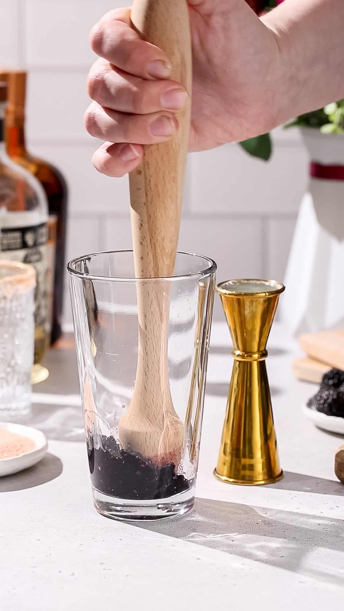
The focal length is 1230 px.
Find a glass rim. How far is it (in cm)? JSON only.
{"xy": [135, 279], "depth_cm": 66.7}
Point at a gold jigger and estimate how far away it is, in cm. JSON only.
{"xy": [248, 384], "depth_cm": 75.5}
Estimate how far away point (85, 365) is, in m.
0.702
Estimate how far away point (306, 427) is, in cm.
85.3
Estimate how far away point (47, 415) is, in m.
0.883
